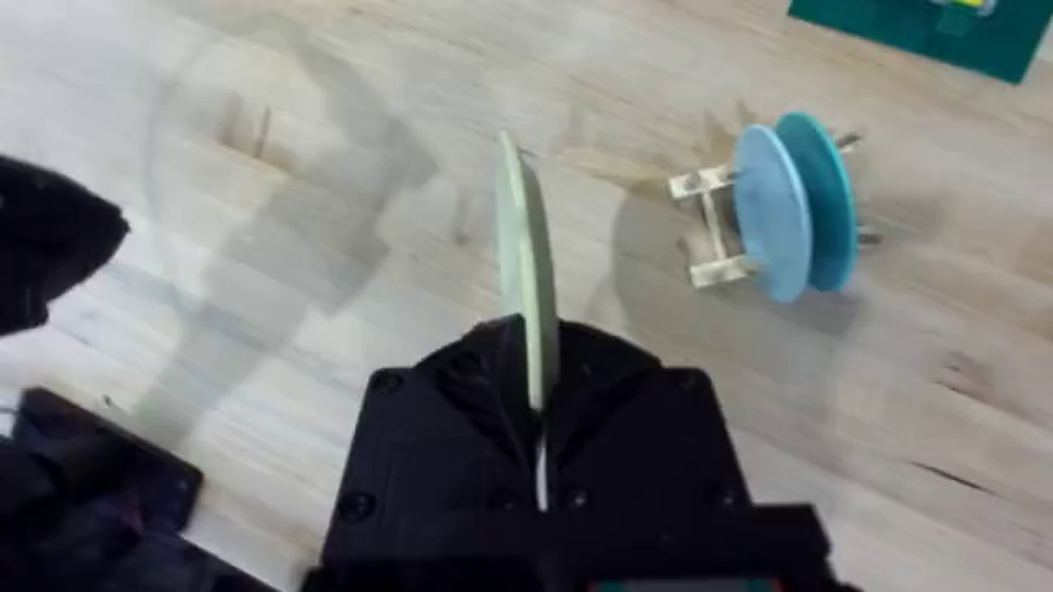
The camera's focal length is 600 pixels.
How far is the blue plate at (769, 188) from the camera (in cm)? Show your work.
Physical size ≈ 10.9 cm
Opposite edges: (754, 125), (791, 300)
Apparent size = √((791 - 754)² + (300 - 125)²) = 179 px
Depth = focal length × physical size / apparent size = 600 × 10.9 / 179 = 36.5 cm
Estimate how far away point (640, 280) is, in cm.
46.5
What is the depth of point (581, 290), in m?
0.475
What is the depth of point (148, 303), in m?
0.553
